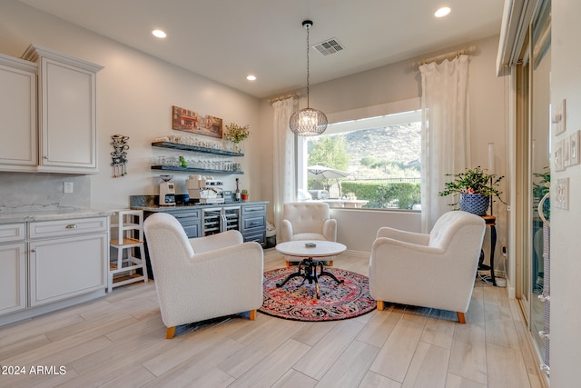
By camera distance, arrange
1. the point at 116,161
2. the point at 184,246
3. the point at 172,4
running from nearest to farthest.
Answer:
the point at 184,246 → the point at 172,4 → the point at 116,161

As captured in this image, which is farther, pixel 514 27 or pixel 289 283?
pixel 289 283

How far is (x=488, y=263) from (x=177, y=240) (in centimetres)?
378

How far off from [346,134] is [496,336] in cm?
362

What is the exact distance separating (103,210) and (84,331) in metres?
1.41

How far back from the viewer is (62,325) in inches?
89.4

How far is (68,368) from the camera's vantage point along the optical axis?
1.71 metres

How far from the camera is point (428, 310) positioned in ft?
8.17

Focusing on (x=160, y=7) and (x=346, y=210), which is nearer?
(x=160, y=7)

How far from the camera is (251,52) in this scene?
3.82m

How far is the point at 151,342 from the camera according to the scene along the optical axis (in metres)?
2.00

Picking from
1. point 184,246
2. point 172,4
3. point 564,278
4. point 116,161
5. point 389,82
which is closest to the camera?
point 564,278

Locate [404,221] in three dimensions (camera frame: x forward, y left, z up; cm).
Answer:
(407, -173, -41)

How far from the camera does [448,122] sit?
142 inches

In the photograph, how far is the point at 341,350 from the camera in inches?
74.2

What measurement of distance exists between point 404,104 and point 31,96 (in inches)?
176

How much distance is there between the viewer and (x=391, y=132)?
4402 mm

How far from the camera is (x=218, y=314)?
7.16 ft

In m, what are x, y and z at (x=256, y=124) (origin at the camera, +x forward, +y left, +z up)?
(5.61, 0.71, 1.44)

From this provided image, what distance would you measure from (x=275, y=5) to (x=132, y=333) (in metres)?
3.36

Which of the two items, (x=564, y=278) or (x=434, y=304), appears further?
(x=434, y=304)

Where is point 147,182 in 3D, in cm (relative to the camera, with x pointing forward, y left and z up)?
(384, 205, 17)

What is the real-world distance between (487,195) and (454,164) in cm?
66
